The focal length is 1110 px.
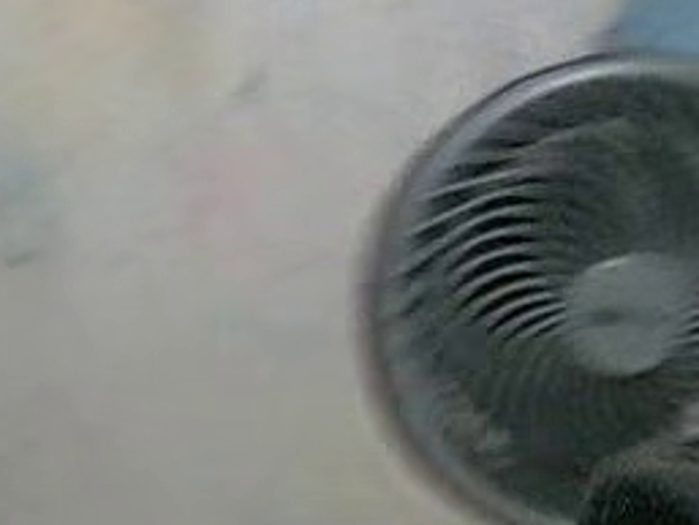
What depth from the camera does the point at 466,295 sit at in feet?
1.955

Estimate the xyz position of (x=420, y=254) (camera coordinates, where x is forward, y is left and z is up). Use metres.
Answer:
(0.589, -0.035, 0.003)

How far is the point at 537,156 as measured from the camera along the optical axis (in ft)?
1.959

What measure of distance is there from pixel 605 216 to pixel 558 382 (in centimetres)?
8.8

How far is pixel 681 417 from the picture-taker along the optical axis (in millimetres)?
611

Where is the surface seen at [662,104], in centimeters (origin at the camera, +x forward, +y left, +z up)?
(60.2, -15.5, 7.7)

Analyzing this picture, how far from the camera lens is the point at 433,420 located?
59.5 centimetres

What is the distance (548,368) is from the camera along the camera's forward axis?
0.601m

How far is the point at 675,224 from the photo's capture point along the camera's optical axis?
608 mm

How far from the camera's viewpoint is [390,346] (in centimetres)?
58.5

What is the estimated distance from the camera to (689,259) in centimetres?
60.8

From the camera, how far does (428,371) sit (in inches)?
23.44

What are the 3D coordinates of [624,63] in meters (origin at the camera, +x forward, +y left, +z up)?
(0.598, -0.134, 0.097)

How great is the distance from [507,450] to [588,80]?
193 millimetres
